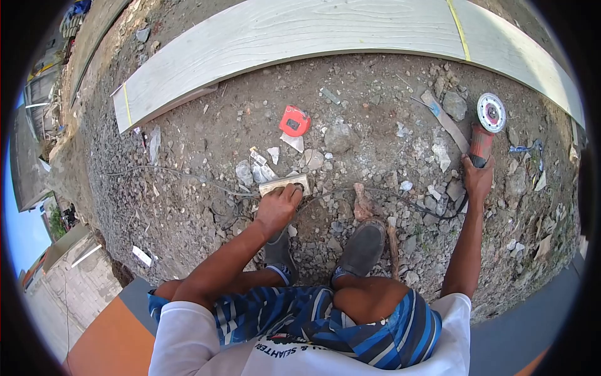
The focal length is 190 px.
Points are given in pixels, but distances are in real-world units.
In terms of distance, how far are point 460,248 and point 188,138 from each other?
94.4 centimetres

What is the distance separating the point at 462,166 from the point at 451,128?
118mm

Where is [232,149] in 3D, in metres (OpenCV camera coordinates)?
(-0.225, -0.142, 0.608)

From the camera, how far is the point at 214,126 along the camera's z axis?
1.940 ft

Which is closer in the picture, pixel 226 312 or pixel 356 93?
pixel 226 312

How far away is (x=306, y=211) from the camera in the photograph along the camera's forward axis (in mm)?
574

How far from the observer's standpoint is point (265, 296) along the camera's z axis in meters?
0.445

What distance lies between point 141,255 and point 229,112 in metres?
1.315

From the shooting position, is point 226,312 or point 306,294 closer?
point 226,312

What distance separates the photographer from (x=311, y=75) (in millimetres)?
438

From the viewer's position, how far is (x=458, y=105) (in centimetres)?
32.0

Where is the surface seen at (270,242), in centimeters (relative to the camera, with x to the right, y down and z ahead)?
(-9.2, 16.0, 58.8)

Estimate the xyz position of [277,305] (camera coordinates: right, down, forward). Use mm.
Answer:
(-55, 286, 419)

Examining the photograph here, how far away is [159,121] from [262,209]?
712 millimetres

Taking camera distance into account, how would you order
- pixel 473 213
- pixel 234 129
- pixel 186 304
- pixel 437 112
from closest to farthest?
pixel 186 304, pixel 473 213, pixel 437 112, pixel 234 129

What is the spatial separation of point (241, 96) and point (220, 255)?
0.457 metres

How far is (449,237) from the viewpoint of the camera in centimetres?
45.0

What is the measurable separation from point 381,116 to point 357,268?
408mm

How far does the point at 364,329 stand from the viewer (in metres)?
0.151

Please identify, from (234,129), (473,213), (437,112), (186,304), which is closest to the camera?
(186,304)

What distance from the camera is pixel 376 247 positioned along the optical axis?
1.570 feet

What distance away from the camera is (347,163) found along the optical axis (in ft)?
1.650

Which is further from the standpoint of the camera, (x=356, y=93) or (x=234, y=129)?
(x=234, y=129)
